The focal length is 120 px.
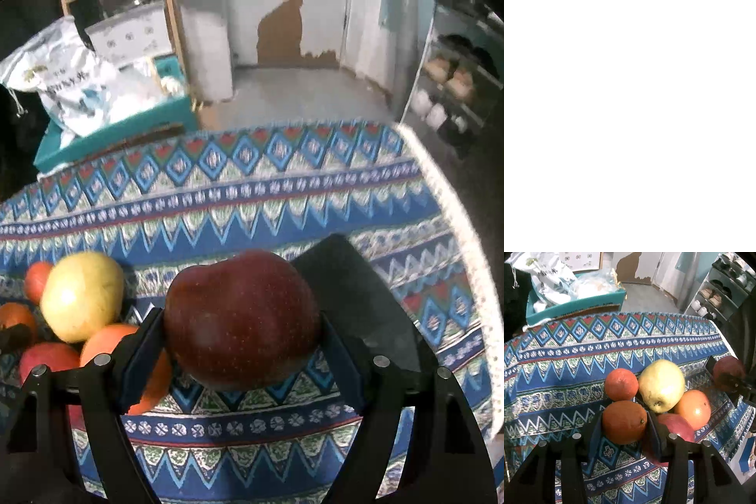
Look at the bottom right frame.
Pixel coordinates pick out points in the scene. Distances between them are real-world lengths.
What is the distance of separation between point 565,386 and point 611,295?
0.343 meters

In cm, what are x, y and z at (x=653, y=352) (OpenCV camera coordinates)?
(4.7, -5.1, 23.2)

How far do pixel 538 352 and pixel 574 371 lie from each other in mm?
73

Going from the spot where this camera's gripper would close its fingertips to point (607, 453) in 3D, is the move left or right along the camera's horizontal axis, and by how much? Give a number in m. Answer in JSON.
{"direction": "left", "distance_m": 0.021}

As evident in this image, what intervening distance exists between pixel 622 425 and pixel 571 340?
16.9cm

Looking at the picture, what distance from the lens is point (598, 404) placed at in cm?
15.9

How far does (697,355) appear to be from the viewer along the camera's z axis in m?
0.271

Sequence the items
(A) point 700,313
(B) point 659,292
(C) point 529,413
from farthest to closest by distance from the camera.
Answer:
(B) point 659,292 → (A) point 700,313 → (C) point 529,413

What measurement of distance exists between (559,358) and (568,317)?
232 mm

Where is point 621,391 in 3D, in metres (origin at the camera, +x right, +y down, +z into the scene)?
(-0.010, 0.016, 0.141)

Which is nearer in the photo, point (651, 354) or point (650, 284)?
point (651, 354)

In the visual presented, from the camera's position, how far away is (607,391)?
0.144 meters

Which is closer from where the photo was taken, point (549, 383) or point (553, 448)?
point (553, 448)

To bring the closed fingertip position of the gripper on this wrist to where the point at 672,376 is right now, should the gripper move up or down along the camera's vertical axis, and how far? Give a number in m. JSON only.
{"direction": "up", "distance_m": 0.042}

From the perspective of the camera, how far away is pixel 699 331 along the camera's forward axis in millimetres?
308

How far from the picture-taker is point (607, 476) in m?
0.113

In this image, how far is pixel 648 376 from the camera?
15.0 cm

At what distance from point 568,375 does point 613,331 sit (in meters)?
0.119

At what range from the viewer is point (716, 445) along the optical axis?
0.161 m

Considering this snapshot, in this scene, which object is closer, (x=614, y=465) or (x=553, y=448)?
(x=553, y=448)

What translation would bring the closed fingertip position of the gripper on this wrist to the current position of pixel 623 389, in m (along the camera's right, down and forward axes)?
(-0.001, -0.026, 0.012)

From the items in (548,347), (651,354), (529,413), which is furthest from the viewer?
(651,354)

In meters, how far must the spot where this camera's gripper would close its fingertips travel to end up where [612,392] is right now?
0.029

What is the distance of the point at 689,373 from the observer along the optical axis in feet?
0.786

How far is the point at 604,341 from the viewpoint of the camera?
20.5cm

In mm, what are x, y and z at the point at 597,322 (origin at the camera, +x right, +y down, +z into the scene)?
(-61, -108, 208)

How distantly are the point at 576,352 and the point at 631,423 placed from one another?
0.147m
